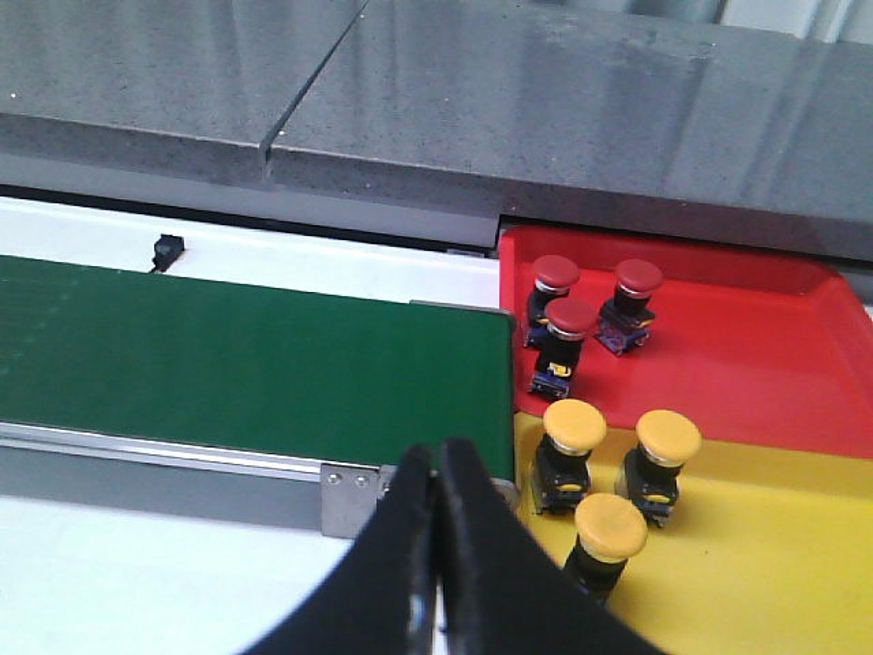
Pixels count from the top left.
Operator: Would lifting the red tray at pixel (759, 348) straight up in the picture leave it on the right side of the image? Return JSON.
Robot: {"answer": "yes"}
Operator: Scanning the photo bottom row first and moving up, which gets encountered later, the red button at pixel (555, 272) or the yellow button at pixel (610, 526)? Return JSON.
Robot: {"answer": "the red button"}
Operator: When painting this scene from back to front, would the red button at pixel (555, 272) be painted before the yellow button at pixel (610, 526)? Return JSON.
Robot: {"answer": "yes"}
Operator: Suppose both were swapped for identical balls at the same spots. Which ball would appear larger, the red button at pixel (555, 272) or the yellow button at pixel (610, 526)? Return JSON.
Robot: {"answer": "the yellow button"}
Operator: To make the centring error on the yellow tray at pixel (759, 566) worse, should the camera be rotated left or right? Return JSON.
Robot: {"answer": "left"}
